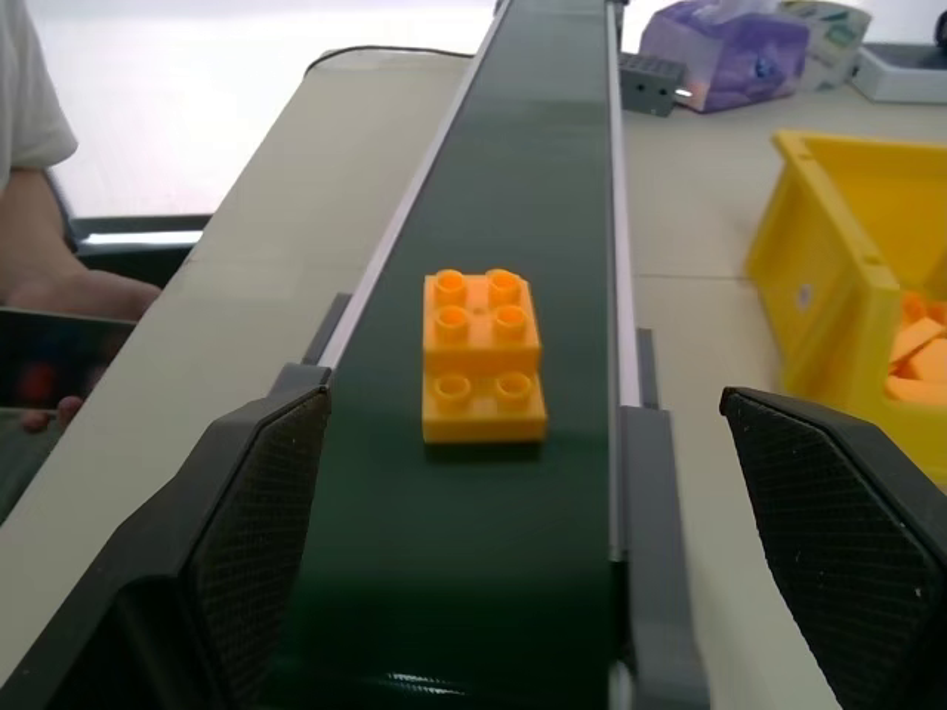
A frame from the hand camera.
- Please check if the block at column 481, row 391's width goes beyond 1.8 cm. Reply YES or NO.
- YES
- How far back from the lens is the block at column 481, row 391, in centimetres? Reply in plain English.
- Judging by eye, the block at column 481, row 391 is 15.2 cm from the camera.
